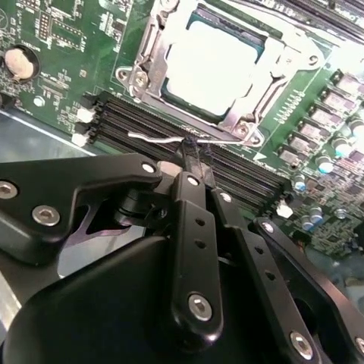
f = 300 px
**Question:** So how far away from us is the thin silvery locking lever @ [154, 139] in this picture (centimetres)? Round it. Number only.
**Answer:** 21

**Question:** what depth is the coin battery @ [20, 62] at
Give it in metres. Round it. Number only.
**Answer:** 0.19

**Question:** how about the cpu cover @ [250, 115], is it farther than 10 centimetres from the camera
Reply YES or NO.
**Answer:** YES

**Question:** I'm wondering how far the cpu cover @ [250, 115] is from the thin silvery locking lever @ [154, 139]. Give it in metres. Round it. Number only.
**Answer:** 0.07

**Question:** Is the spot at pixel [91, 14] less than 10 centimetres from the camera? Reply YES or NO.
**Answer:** NO

